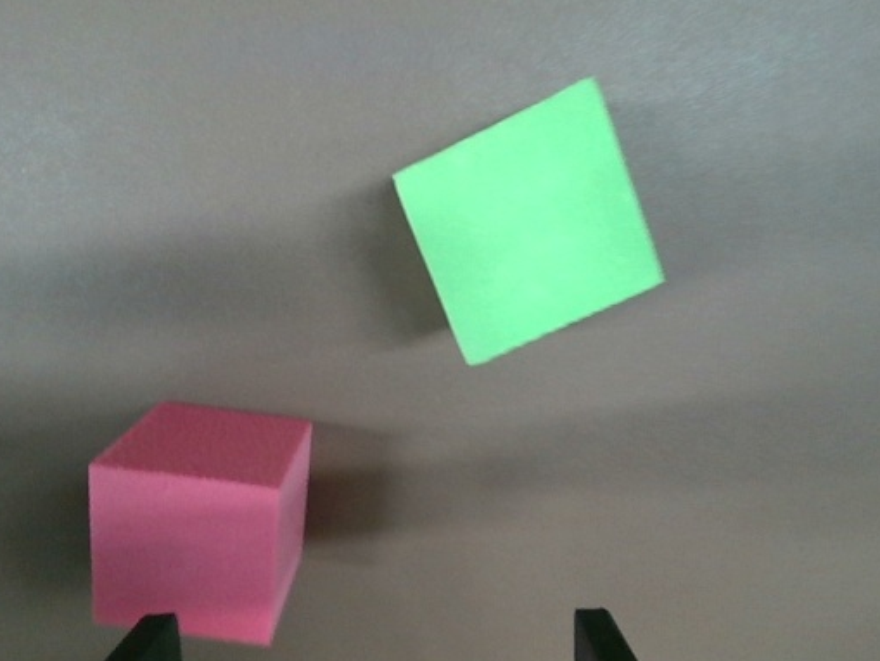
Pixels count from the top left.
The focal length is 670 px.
Prompt: With the origin at the pink block seen at (199, 494) and x increasing to the right in the image, is the green block seen at (529, 227)'s x coordinate negative or positive?
Response: positive

Prompt: A crop window is centered on the green block seen at (529, 227). To re-center it on the pink block seen at (199, 494), which way should it slide, right or left?
Response: left

